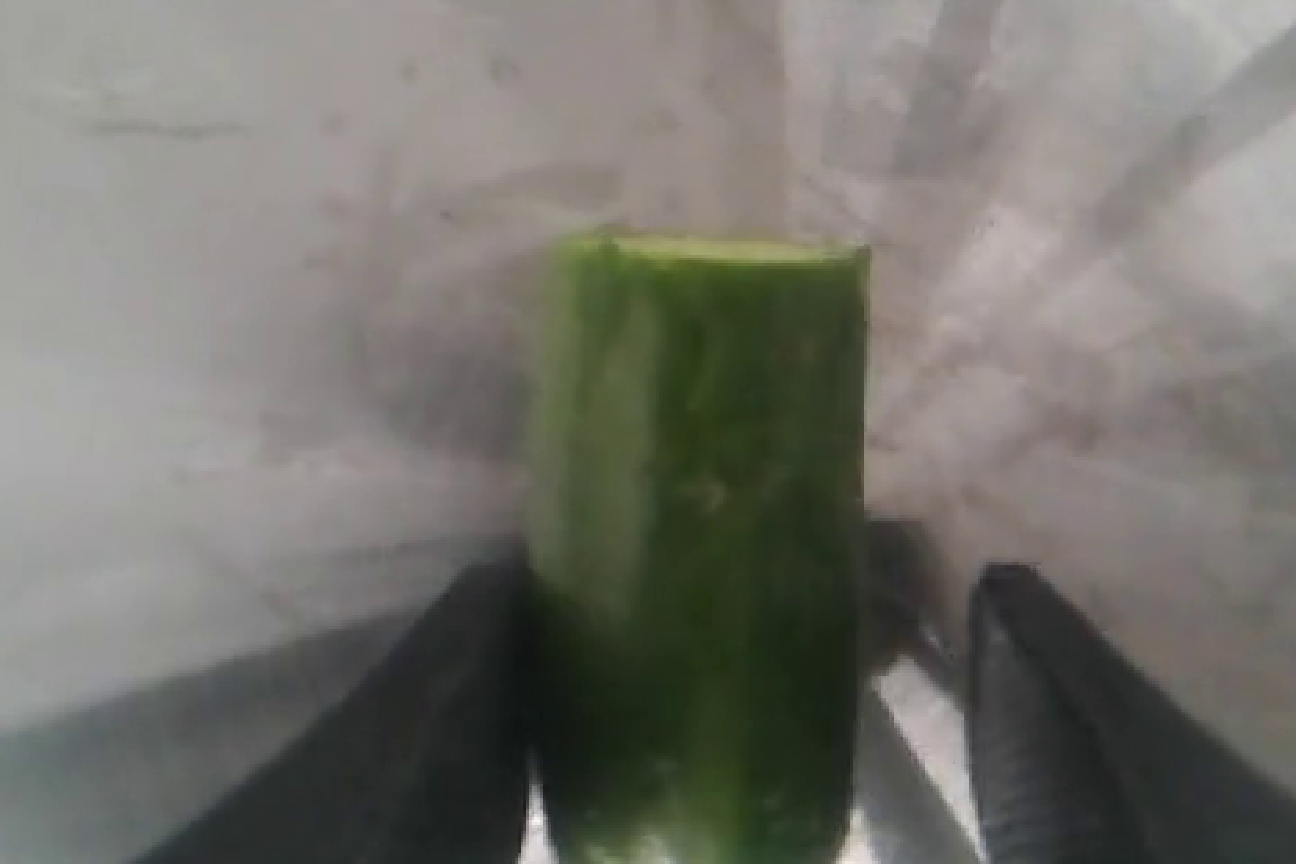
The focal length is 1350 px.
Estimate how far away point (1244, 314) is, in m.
0.145
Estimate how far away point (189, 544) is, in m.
0.126
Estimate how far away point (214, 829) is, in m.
0.078
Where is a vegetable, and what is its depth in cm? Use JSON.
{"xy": [704, 364], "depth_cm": 10.2}
